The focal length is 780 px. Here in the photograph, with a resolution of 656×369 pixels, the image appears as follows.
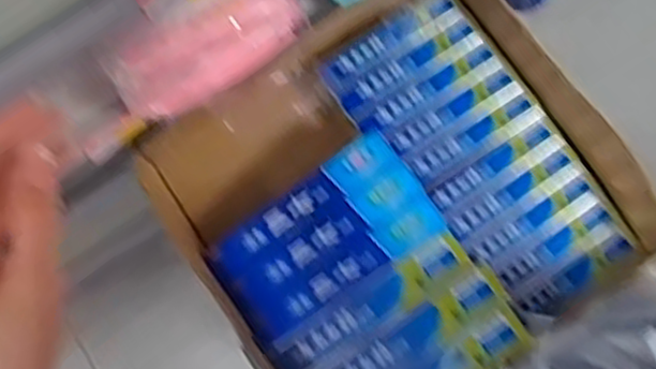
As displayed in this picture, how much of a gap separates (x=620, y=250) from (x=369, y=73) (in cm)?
33.5

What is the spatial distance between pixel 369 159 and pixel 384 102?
0.09 meters

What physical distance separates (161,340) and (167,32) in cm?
80.7

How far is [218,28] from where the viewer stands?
688 millimetres

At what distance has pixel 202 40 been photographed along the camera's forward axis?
0.69m

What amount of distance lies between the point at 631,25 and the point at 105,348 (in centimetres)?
103.6

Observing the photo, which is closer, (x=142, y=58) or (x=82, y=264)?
(x=142, y=58)

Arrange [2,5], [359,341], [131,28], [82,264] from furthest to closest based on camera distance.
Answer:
[82,264] → [359,341] → [131,28] → [2,5]

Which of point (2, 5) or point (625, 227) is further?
point (625, 227)

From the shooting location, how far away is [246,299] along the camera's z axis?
0.83 m

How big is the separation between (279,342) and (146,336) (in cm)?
60.0

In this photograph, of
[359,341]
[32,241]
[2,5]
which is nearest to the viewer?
[32,241]

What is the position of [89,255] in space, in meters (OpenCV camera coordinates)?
(-0.402, 0.119, 1.307)

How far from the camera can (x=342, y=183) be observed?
31.64 inches

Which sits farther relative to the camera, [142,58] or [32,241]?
[142,58]

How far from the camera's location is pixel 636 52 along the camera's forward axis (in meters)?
1.35

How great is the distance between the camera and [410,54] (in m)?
0.88

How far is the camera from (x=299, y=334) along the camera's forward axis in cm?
80.7

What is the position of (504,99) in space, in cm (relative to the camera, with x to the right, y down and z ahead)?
(19.7, -9.6, 87.3)

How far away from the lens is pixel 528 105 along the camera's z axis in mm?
877

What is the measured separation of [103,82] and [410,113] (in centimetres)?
34.5

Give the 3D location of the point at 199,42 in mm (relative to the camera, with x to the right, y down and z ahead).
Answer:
(-116, -128, 690)

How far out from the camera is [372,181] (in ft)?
2.63
